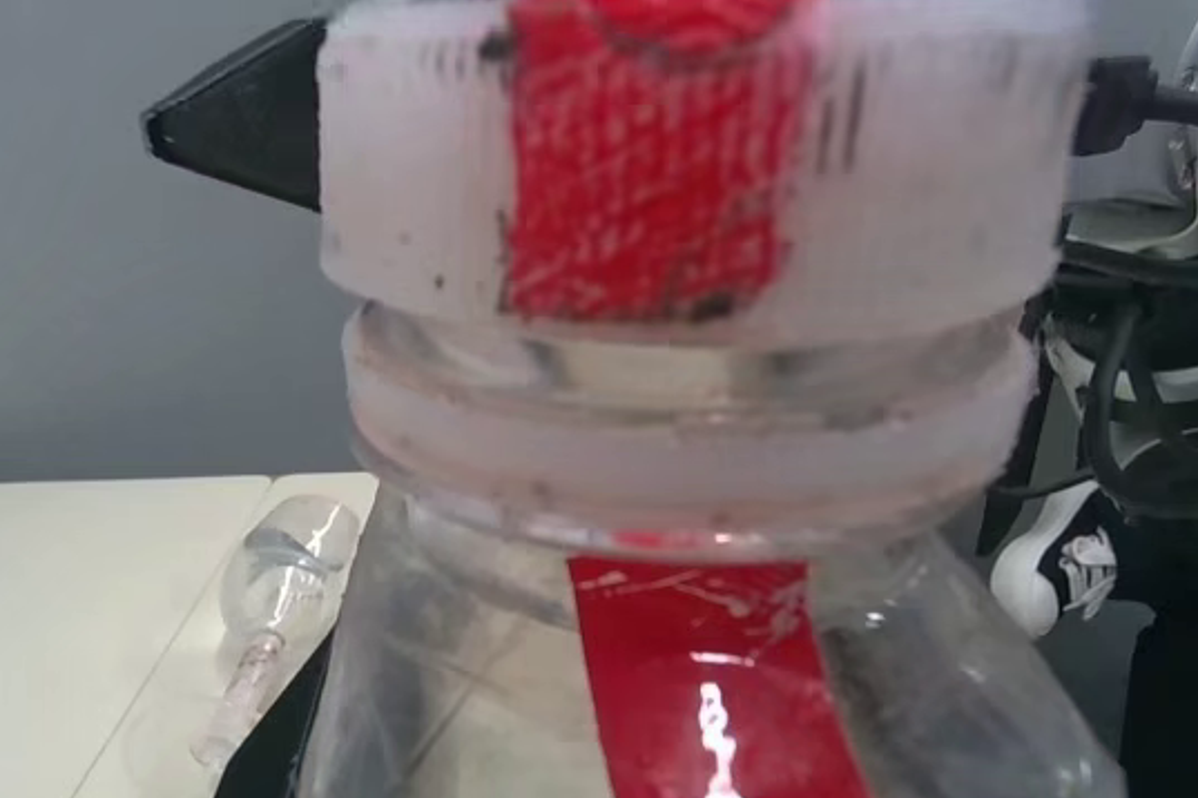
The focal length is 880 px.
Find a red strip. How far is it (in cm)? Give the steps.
Pixel: (652, 112)
Endpoints: (514, 136), (795, 140)
Span in pixels = √((795 - 514)² + (140 - 136)²) = 281 px
Actual span ≈ 2.0 cm
Distance from the camera = focal length × actual span / span in pixels = 880 × 2.0 / 281 = 6.3 cm
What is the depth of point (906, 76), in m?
0.060
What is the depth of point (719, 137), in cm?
6.0
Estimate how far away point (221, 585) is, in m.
0.499
